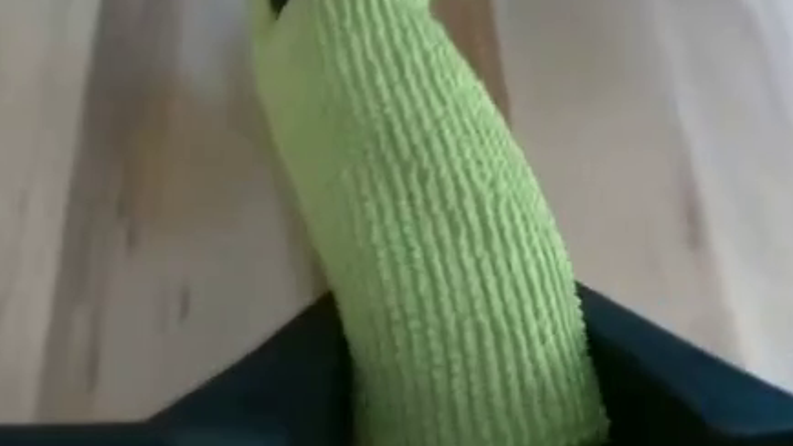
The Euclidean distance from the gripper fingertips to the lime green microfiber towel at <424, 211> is 1.4 in.
